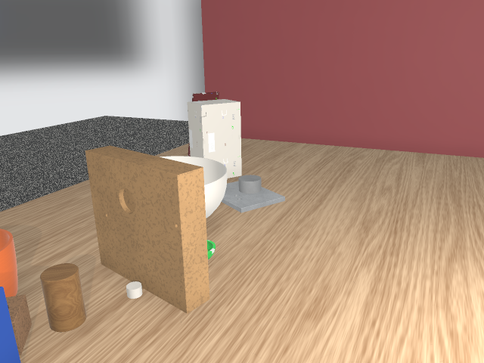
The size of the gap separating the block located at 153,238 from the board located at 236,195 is 10 inches.
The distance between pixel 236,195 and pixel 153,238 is 15 inches.
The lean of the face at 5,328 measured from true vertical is 0 deg.
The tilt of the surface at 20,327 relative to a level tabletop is 90 deg.
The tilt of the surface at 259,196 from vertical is 88 deg.
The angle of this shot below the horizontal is 18 deg.
